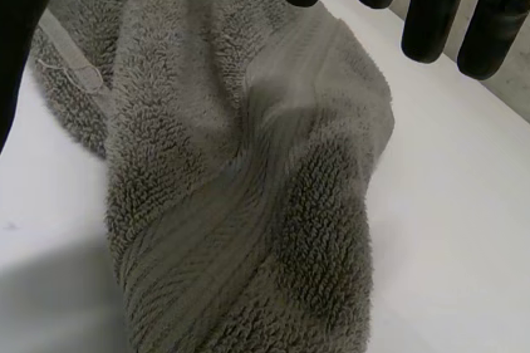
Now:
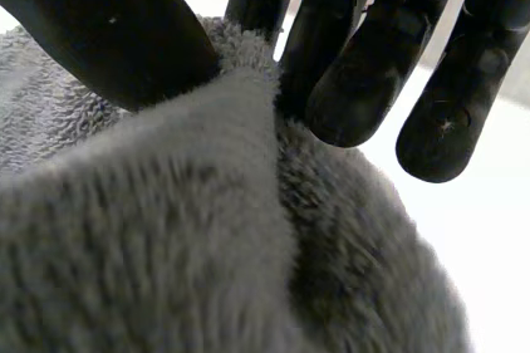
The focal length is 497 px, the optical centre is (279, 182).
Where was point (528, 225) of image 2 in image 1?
[521, 206]
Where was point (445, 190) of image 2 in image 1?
[463, 157]
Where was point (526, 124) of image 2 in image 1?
out of view
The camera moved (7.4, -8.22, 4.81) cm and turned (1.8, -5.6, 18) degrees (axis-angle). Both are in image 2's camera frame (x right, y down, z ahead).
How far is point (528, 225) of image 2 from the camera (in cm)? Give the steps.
Match in image 1: (521, 206)
Lens distortion: small
With the camera's turn undone = (521, 206) rotated by (-1.8, 5.6, -18) degrees = (581, 135)
Shift in y = 135 - 225 = -90 px
Pixels from centre = 135 - 182 = -47 px
Depth = (focal length * move down - pixels from centre * move ahead) / shift = (497 * (-8.22) - (-47) * 4.81) / (-90) = (-4085.34 - (-226.07)) / (-90) = -3859.27 / (-90) = 42.9 cm
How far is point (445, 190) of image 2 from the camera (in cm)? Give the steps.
Match in image 1: (463, 157)
Lens distortion: small
With the camera's turn undone = (463, 157) rotated by (-1.8, 5.6, -18) degrees = (504, 106)
Shift in y = 106 - 190 = -84 px
Pixels from centre = 106 - 182 = -76 px
Depth = (focal length * move down - pixels from centre * move ahead) / shift = (497 * (-8.22) - (-76) * 4.81) / (-84) = (-4085.34 - (-365.56)) / (-84) = -3719.78 / (-84) = 44.3 cm
